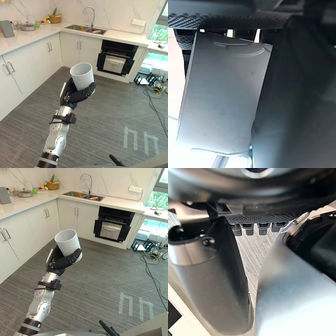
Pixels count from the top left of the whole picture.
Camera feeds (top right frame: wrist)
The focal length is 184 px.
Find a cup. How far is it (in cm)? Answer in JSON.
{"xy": [222, 97], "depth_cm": 9.0}
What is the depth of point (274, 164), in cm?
6.0
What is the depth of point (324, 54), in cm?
4.3
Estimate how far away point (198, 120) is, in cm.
9.1
